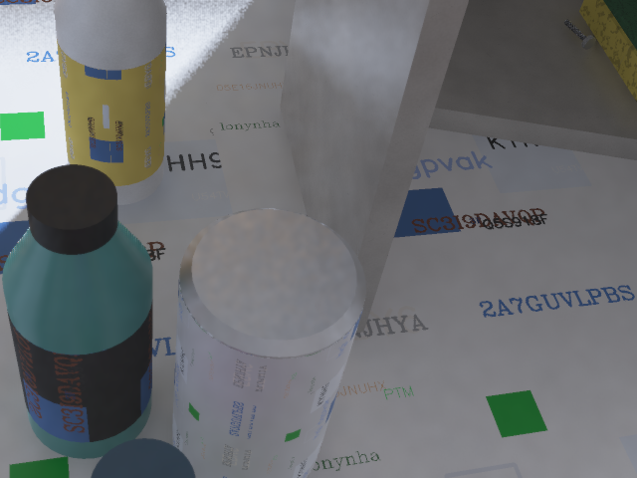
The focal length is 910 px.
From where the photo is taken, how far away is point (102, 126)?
443 mm

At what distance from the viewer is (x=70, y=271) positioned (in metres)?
0.310

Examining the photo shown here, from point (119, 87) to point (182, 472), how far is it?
22.1cm

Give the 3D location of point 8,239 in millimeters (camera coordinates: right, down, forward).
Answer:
(-158, 0, 461)

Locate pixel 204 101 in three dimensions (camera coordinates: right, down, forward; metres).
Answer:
(-0.069, -0.084, 0.550)

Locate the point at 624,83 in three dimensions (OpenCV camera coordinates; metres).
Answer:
(0.200, -0.102, 0.595)

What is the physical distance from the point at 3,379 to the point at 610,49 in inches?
17.05

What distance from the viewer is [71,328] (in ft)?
1.043

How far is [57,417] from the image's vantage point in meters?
0.365

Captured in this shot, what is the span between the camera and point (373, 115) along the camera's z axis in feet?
1.208

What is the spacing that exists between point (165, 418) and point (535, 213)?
248 mm

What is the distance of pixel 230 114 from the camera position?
21.48 inches

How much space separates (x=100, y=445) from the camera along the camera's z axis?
384 mm

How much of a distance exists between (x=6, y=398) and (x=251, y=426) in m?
0.135

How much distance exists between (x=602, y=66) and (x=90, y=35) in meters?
0.354

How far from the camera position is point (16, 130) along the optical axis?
20.12 inches

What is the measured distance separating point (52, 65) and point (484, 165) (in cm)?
26.9

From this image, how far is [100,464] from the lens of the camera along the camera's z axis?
259 millimetres
